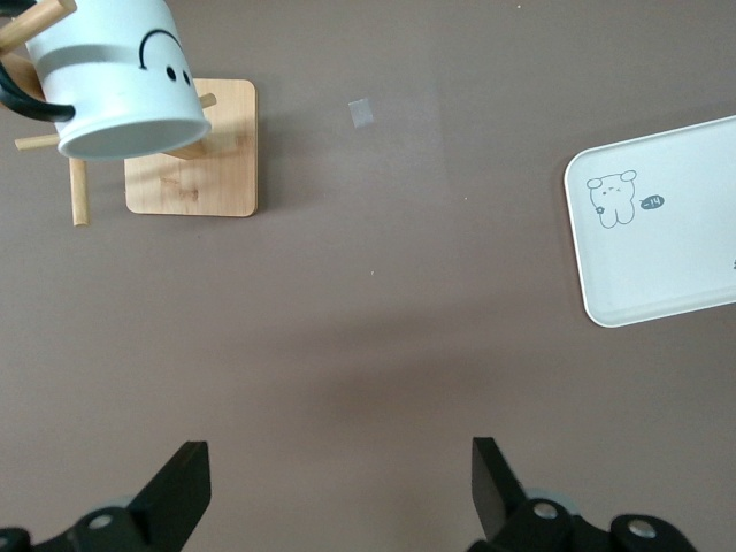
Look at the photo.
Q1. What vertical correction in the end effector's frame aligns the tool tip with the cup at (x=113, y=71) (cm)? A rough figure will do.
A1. 17cm up

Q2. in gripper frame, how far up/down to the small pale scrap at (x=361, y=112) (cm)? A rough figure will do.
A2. 23cm up

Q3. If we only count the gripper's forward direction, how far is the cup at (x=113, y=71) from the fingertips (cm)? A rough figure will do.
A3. Around 10cm

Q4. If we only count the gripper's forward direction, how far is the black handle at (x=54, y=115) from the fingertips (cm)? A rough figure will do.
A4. Around 8cm

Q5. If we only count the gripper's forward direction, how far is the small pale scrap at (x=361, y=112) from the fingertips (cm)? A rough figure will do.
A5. Around 38cm

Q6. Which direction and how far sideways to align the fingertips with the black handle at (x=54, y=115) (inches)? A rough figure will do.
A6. 6in left

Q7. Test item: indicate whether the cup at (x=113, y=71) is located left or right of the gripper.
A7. Left

